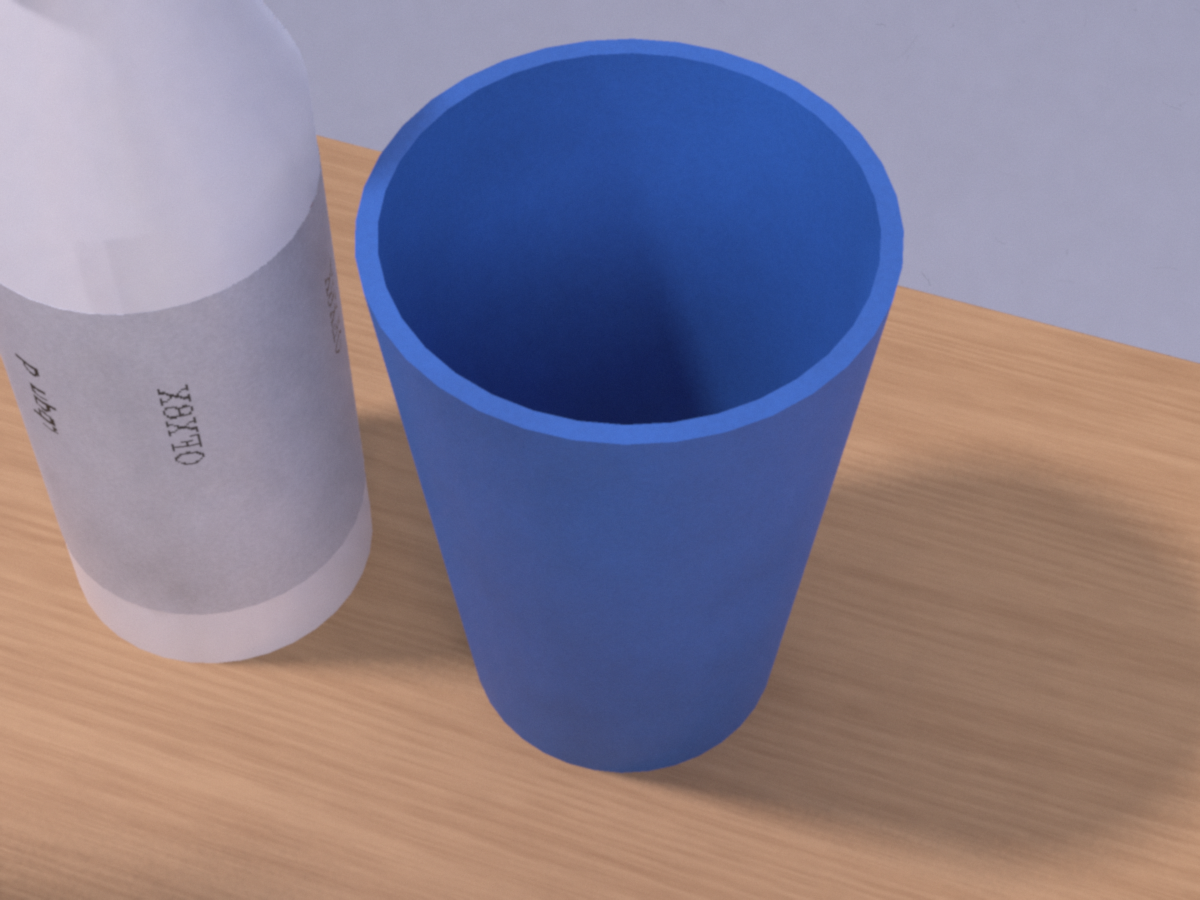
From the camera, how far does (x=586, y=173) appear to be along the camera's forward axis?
1.068ft

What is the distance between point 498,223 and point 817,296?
0.048m

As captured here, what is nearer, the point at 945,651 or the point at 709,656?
the point at 709,656

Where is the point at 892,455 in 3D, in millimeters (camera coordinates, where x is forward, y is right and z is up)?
(395, 52, -1)

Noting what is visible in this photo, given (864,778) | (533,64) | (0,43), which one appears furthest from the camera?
(864,778)

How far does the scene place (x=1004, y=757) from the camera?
1.175ft

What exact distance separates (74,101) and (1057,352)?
0.665ft

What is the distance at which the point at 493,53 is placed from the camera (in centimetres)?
140.7

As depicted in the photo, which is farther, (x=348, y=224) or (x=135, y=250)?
(x=348, y=224)

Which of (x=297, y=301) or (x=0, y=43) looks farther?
(x=297, y=301)

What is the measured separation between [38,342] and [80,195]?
0.106 feet

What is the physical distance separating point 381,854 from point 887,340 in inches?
5.41

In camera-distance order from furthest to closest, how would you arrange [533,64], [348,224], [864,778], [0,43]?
[348,224] → [864,778] → [533,64] → [0,43]

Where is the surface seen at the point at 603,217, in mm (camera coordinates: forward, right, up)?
(332, 1, 35)

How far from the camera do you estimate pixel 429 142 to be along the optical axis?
304 millimetres

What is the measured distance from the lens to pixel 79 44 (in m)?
0.273

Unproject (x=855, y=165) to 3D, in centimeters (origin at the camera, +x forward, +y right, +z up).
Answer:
(29.8, 3.5, 3.8)

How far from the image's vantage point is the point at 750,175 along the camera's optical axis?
31.9 centimetres

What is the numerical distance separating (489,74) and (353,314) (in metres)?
0.115

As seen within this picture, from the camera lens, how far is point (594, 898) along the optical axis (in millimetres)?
343

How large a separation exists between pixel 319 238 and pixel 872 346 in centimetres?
8.4

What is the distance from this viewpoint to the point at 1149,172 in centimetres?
134.3

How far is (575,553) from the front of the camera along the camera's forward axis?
0.966ft
